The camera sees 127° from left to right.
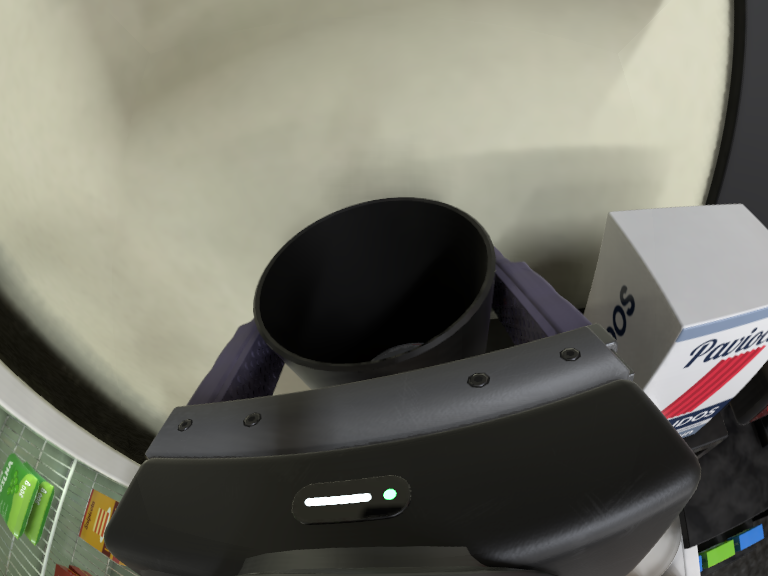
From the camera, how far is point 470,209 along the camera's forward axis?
0.723 feet

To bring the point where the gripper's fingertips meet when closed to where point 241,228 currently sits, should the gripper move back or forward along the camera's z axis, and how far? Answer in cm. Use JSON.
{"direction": "forward", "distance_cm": 5.9}

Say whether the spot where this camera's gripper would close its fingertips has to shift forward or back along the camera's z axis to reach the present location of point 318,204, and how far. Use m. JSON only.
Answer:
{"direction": "forward", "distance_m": 0.041}

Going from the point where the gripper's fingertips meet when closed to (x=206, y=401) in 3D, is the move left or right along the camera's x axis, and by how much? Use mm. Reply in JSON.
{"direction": "left", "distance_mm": 57}

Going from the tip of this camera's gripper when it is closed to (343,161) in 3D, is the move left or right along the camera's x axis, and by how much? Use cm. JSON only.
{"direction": "left", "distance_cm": 2.4}

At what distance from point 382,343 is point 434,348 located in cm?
13.7

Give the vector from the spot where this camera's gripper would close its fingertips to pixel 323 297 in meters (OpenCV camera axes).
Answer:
(-0.033, 0.006, 0.009)

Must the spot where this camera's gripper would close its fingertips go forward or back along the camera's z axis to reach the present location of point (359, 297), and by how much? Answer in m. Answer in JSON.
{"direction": "forward", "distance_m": 0.026}

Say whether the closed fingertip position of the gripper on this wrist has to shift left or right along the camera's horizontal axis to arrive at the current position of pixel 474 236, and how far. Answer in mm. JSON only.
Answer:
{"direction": "right", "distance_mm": 41}

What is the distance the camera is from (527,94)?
0.531ft

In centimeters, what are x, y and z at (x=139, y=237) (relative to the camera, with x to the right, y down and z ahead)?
(-22.0, -4.5, 25.5)

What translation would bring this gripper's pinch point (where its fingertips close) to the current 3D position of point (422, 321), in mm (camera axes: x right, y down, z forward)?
(27, 23, 43)

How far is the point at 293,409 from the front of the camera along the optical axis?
72 mm

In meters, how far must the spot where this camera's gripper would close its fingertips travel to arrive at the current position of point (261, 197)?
0.11

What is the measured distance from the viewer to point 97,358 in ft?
1.48

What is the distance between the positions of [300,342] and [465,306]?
9.1 cm

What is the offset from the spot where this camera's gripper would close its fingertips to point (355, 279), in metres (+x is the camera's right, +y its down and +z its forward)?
(-0.016, -0.004, 0.018)

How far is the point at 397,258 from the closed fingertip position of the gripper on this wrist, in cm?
2.3

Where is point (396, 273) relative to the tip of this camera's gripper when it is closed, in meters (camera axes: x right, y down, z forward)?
(0.009, -0.008, 0.021)

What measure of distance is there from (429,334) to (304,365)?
0.448 feet
